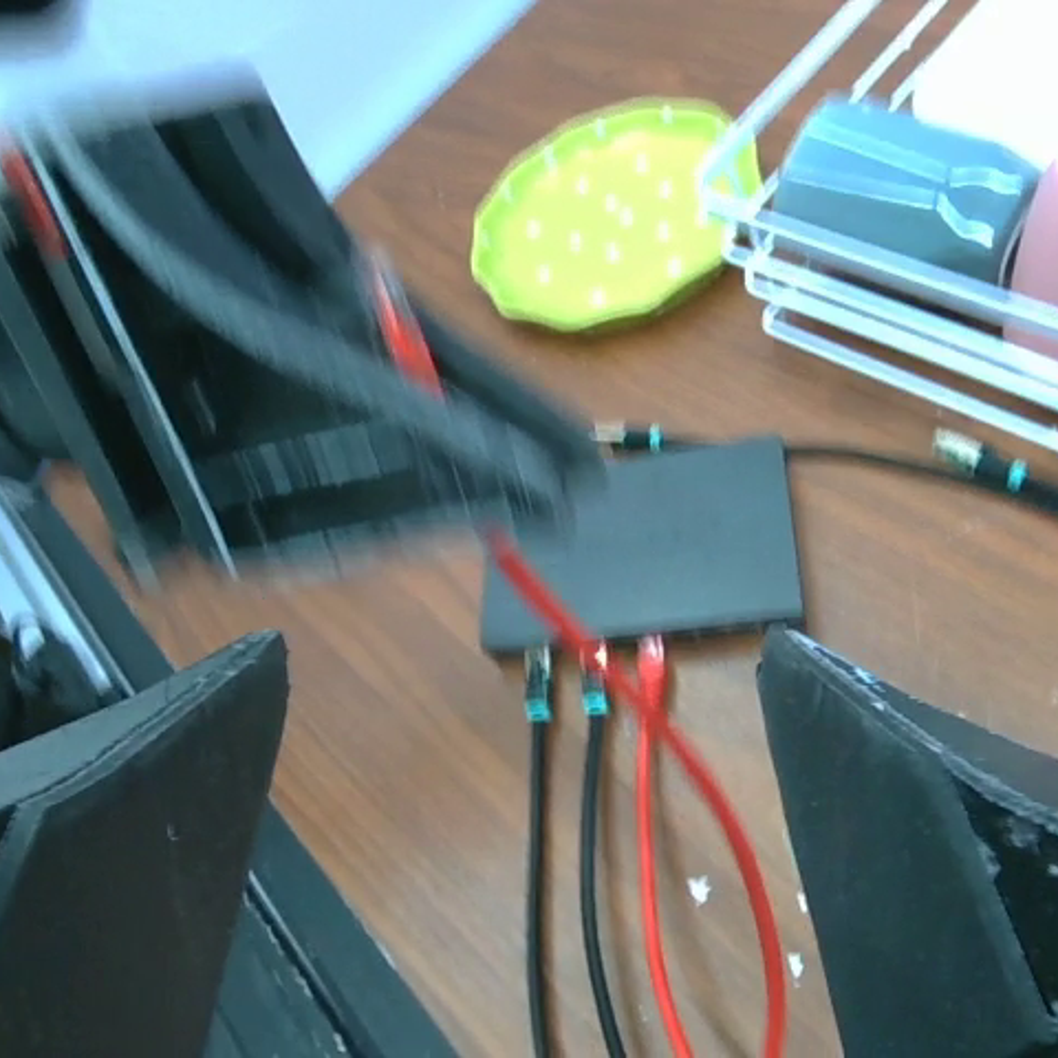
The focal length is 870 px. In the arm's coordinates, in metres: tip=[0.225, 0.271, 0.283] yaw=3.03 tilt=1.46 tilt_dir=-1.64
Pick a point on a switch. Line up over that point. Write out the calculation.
Switch: pixel (664, 541)
Where the gripper would land: (757, 909)
Offset right in the image ≈ -0.018 m
Offset up in the image ≈ 0.167 m
Image right, in the arm's axes = (cos(yaw), sin(yaw)) = (cos(3.03), sin(3.03)) = (-0.994, 0.111)
Image up, in the arm's axes = (-sin(yaw), cos(yaw)) = (-0.111, -0.994)
Move = offset right × image right + offset up × image up = -0.018 × (-0.994, 0.111) + 0.167 × (-0.111, -0.994) = (-0.001, -0.168) m
New position = tip + move = (0.225, 0.271) + (-0.001, -0.168) = (0.224, 0.103) m
Length of the move = √((-0.001)² + (-0.168)²) = 0.168 m
Lined up already (within 0.02 m)? 0.168 ≥ 0.02, so no
